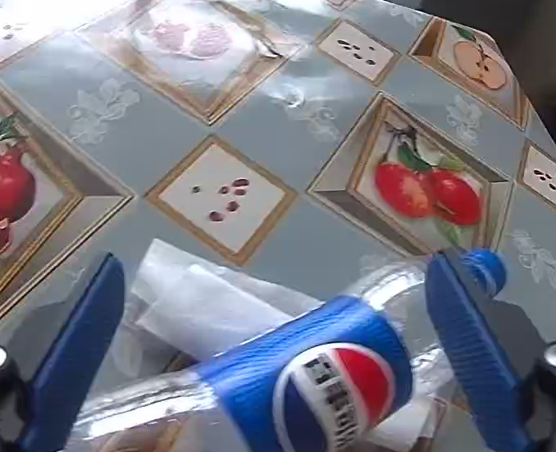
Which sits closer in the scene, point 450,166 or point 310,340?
point 310,340

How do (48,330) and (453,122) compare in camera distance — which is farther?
(453,122)

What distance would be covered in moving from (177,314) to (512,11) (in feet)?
4.432

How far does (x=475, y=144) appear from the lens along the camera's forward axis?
39.6 centimetres

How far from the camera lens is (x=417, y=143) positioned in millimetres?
375

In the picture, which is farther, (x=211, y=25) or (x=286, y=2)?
(x=286, y=2)

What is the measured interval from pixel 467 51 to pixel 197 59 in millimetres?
294

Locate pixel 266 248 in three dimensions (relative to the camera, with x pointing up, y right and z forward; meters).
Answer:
(-0.013, -0.006, 0.285)

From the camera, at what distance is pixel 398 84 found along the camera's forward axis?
411 mm

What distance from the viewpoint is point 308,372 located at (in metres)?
0.182

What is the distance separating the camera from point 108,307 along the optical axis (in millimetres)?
110

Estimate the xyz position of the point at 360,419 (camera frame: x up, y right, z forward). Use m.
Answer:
(-0.077, 0.031, 0.186)

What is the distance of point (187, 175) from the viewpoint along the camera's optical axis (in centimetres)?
29.7

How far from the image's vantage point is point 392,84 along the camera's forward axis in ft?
1.339

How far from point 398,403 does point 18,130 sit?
25.7 centimetres

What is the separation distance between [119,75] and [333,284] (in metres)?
0.199

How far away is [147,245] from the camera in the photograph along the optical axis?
0.867 ft
